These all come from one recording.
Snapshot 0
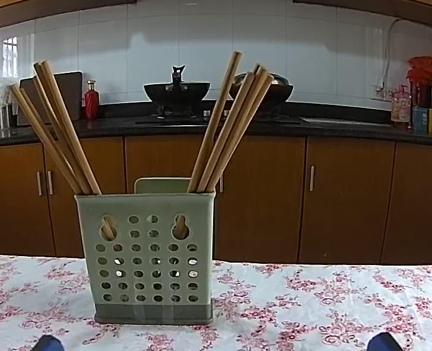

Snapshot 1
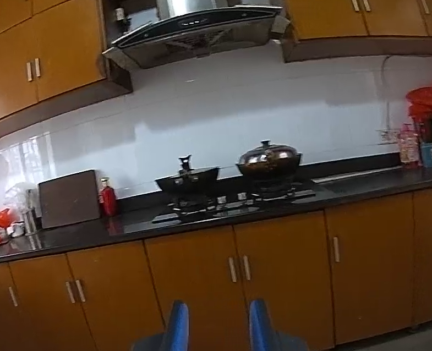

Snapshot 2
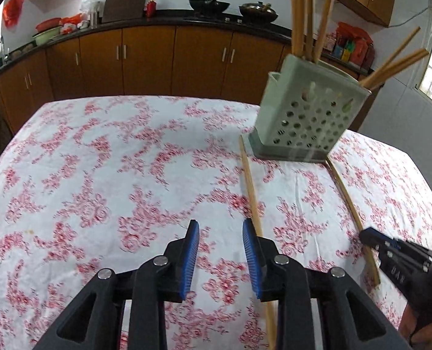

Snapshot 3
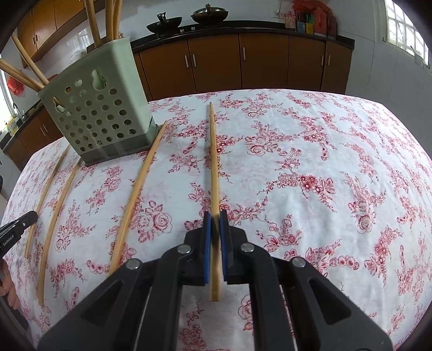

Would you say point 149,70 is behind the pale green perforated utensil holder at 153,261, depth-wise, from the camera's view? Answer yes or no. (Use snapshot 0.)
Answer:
Yes
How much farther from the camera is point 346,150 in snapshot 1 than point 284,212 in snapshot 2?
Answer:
1582 millimeters
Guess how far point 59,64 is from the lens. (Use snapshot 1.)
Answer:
1488 millimeters
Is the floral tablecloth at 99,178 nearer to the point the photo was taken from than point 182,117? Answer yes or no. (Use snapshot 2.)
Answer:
Yes
